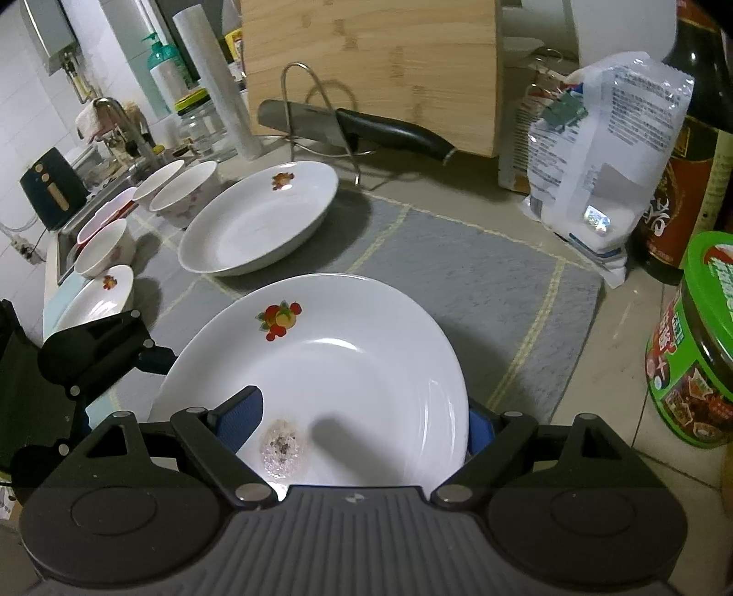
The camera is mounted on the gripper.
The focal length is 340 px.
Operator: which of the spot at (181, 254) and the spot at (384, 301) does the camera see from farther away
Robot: The spot at (181, 254)
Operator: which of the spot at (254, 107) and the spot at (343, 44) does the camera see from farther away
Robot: The spot at (254, 107)
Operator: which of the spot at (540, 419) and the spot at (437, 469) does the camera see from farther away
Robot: The spot at (540, 419)
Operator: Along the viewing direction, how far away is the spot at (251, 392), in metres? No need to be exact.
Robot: 0.13 meters
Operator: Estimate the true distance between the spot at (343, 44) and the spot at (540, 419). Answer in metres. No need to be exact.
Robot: 0.36 meters
